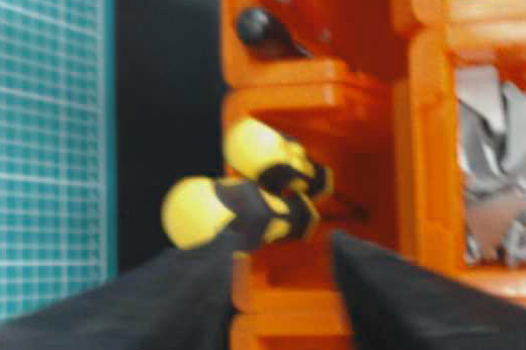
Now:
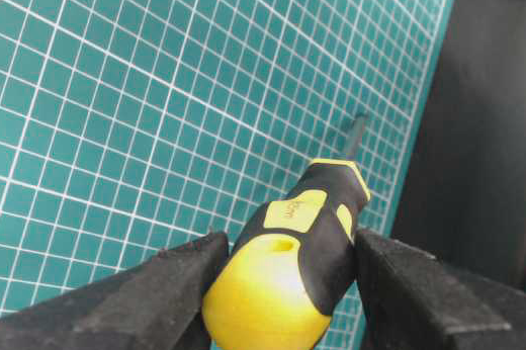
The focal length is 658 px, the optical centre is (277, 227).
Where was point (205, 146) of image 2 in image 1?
out of view
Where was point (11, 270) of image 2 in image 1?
out of view
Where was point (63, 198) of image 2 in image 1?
out of view
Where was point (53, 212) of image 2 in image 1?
out of view
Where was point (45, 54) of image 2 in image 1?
out of view
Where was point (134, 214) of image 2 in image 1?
out of view
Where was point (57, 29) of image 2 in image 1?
out of view
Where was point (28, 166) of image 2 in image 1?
out of view
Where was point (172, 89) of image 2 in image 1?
out of view
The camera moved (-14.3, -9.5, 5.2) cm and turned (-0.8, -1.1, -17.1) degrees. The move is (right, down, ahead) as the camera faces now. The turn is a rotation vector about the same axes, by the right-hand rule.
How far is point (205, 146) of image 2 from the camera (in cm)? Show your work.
Same point in image 1: out of view, so can't triangulate
Depth ≈ 24.9 cm
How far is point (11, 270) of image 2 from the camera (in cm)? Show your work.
Same point in image 1: out of view, so can't triangulate
Depth ≈ 19.9 cm
